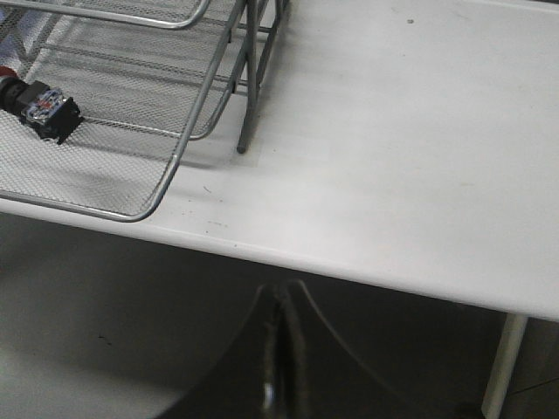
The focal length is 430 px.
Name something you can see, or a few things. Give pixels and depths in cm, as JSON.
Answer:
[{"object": "rack", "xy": [157, 197], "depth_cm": 33.7}, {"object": "button", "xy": [38, 102], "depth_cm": 34.3}]

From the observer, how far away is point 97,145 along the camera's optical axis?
47.8cm

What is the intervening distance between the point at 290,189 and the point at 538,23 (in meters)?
0.448

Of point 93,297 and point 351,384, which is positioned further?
point 93,297

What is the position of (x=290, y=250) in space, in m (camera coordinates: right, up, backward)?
(0.013, -0.049, -0.415)

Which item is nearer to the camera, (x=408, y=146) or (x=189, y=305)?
(x=408, y=146)

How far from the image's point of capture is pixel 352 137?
49.1 centimetres

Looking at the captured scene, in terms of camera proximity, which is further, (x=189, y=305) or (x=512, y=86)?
(x=189, y=305)

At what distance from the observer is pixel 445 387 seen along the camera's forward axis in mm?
999

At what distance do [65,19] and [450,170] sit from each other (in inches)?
20.70

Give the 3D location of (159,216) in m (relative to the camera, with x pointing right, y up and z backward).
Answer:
(-0.118, -0.018, -0.432)

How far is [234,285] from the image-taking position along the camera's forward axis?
3.697 feet

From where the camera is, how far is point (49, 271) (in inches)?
46.47

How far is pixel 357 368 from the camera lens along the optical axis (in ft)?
0.240

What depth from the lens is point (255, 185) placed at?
0.454m

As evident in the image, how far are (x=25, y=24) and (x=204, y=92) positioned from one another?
320mm

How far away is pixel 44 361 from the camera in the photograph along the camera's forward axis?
1066 millimetres

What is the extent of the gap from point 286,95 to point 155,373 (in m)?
0.816
